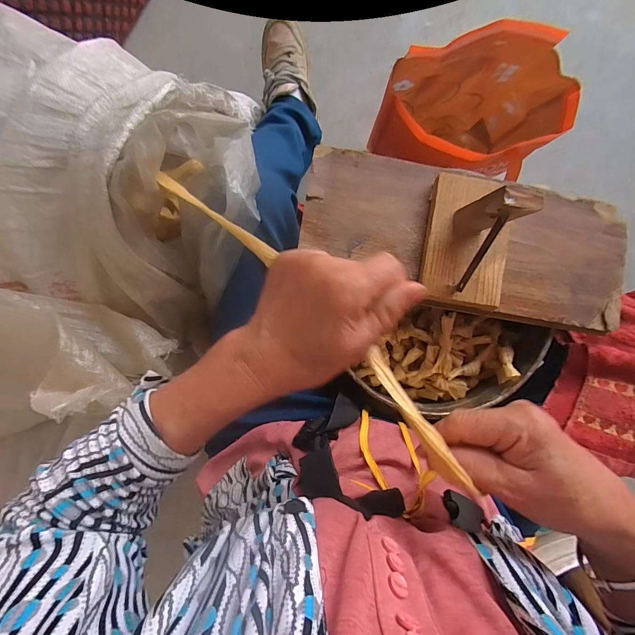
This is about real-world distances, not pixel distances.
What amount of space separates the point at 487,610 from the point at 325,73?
0.94m

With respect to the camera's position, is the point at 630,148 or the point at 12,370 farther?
the point at 630,148

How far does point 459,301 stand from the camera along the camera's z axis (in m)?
0.40

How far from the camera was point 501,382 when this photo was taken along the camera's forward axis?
45.2 cm

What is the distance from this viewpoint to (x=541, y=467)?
21.8 centimetres

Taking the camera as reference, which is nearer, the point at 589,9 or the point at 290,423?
the point at 290,423

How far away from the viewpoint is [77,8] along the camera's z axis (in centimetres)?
64.1

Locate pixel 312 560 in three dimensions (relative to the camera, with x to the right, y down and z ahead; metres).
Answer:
(-0.003, 0.137, 0.202)

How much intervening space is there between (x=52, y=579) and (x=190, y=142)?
476mm

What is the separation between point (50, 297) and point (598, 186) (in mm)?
1085

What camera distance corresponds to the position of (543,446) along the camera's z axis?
0.22 metres

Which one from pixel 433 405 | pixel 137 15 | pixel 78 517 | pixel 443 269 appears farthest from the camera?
pixel 137 15

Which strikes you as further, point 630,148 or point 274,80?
point 630,148

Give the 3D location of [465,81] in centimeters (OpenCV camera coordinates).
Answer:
(24.6, -39.2, 59.7)

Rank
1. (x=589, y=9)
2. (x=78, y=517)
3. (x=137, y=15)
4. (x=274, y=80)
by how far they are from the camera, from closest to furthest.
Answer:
(x=78, y=517) → (x=274, y=80) → (x=137, y=15) → (x=589, y=9)

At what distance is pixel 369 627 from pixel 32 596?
0.17 m

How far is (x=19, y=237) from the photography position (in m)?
0.44

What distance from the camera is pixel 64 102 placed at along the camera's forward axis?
1.440 feet

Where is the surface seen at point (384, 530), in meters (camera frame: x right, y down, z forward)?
(0.047, 0.149, 0.251)

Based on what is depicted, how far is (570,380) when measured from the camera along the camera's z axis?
1.493 feet

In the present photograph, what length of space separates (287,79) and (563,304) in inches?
23.70

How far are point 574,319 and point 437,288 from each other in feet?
0.59

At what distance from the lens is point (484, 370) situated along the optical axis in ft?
1.59
